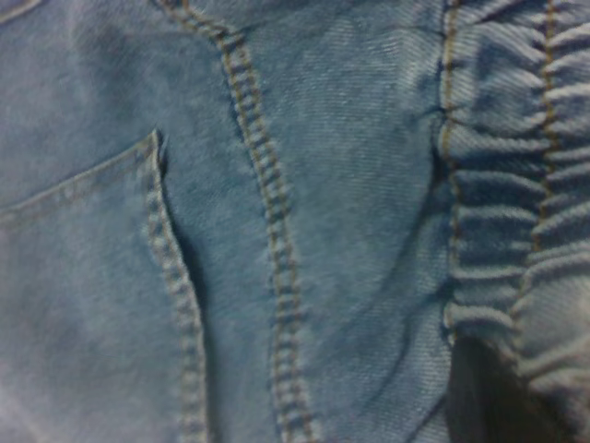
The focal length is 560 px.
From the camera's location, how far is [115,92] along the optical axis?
18.8 centimetres

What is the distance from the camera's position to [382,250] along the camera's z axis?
14.1 cm

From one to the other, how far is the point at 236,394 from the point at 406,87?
0.326ft

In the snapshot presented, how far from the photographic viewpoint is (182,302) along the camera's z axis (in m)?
0.184

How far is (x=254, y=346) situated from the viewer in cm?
16.4

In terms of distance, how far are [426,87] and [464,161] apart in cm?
2.0

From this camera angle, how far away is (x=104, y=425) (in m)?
0.196

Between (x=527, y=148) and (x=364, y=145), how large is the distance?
39 millimetres

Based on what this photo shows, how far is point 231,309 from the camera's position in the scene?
0.561ft

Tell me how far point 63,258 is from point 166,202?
0.062m

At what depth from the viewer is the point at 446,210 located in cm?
13.2

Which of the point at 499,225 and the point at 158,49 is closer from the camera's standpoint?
the point at 499,225

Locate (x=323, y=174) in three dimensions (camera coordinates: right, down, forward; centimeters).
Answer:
(0.9, -1.4, 15.0)

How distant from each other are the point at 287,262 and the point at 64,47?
106 millimetres

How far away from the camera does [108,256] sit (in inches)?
7.96

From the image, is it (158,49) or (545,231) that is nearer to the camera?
(545,231)

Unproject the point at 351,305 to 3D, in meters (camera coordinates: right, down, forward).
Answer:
(0.016, 0.020, 0.144)

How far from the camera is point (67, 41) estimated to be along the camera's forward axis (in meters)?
0.186

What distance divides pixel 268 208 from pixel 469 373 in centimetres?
7.5

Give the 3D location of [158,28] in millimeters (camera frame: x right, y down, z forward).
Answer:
(-39, -59, 169)
